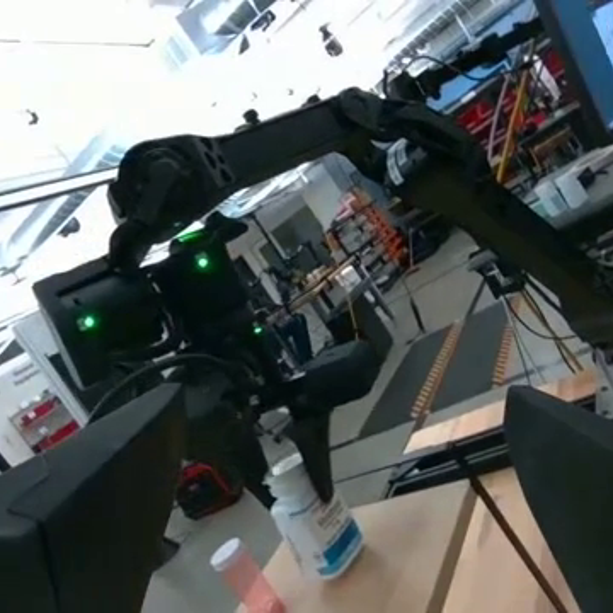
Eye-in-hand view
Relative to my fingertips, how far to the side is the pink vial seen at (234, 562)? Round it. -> From here, 6cm to the left.
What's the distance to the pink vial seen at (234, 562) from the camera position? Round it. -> 40cm from the camera.
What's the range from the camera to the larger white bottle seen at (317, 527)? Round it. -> I'd say 39cm.
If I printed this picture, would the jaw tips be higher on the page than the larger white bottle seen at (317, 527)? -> Yes.
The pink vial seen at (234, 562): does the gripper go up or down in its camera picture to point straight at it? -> Go down.
